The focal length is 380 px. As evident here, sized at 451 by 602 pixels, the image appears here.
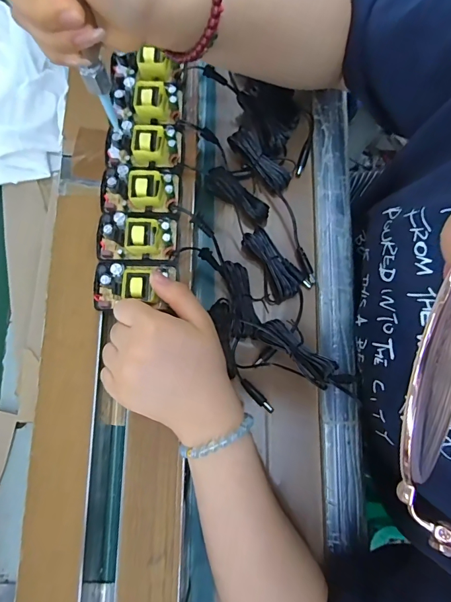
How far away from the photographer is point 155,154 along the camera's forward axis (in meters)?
0.33

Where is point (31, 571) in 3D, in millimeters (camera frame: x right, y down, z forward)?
(-146, 204, 286)

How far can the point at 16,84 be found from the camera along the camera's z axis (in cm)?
34.6

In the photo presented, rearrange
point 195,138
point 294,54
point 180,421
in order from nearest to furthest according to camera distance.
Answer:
point 180,421, point 294,54, point 195,138

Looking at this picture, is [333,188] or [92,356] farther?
[333,188]

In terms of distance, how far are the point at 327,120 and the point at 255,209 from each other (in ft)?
0.41

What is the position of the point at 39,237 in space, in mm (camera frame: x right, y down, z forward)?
(-186, -64, 379)

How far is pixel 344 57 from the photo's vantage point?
1.089 feet

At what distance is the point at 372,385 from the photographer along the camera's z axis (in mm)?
319

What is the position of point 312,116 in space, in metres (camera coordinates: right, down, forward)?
(0.092, -0.196, 0.402)

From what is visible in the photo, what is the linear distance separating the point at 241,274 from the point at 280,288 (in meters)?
0.04

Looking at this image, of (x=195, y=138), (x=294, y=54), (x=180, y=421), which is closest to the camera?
(x=180, y=421)

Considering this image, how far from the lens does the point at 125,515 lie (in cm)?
29.5

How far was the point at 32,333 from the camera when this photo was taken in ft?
1.17

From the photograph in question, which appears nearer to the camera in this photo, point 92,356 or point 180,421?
point 180,421

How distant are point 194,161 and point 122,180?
0.238 ft

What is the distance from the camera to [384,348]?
31.8 cm

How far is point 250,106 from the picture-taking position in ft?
1.26

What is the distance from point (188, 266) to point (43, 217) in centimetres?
17.0

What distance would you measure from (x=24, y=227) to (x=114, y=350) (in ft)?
0.61

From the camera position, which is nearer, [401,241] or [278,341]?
[401,241]

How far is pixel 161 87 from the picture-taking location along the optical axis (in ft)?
1.12

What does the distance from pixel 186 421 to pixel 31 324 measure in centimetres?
18.7
